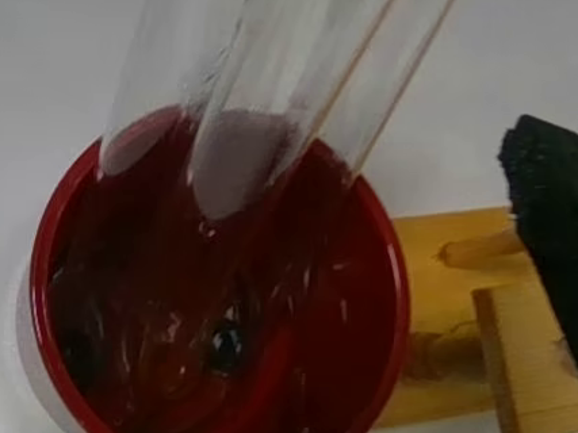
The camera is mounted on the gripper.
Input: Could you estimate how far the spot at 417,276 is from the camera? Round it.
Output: About 29 cm
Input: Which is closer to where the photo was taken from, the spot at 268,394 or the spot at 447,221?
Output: The spot at 268,394
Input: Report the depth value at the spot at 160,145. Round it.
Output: About 19 cm
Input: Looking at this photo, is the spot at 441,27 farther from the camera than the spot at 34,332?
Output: Yes
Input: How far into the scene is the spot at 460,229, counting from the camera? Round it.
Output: About 30 cm
